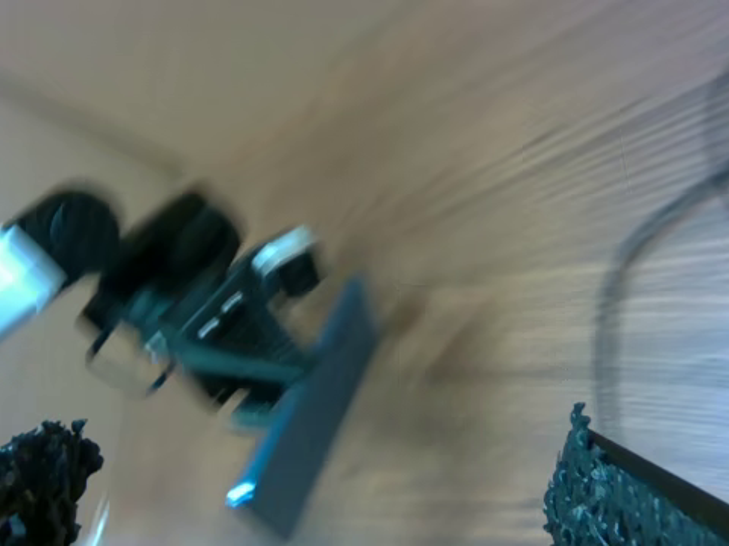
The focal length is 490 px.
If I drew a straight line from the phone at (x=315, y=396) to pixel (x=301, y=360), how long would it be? 1.0 inches.
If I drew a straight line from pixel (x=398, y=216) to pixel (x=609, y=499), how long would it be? 17.8 inches.
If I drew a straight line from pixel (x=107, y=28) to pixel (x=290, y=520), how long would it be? 29.4 inches.
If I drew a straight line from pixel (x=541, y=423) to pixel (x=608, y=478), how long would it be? 11.7 inches.
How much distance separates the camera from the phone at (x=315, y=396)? 11.4 inches.
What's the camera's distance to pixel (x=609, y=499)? 3.3 inches.
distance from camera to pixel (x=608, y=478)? 3.3 inches.
